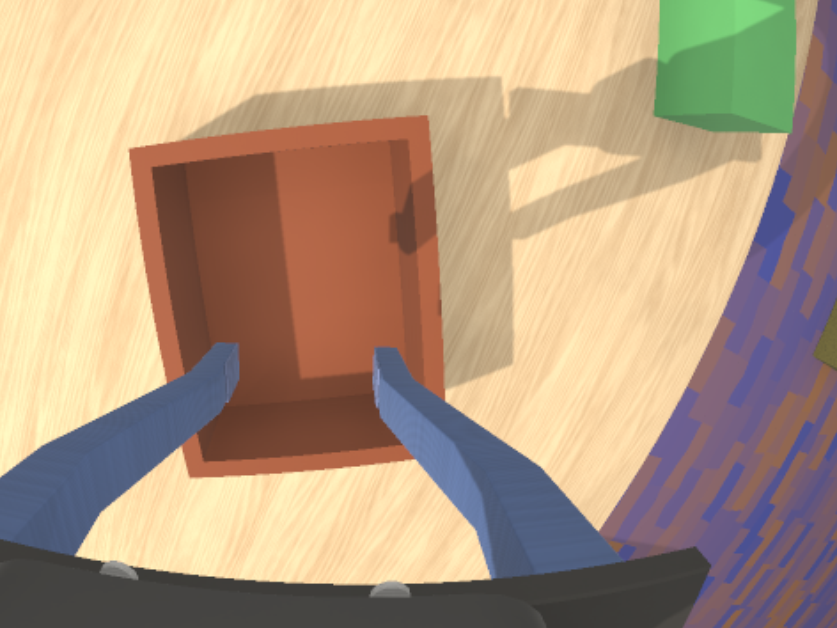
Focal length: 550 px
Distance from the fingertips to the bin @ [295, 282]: 3 inches.
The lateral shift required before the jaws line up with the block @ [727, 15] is 7 inches to the right.
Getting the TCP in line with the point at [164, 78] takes 3 inches to the left and 4 inches up.
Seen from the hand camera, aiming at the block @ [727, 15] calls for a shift up.
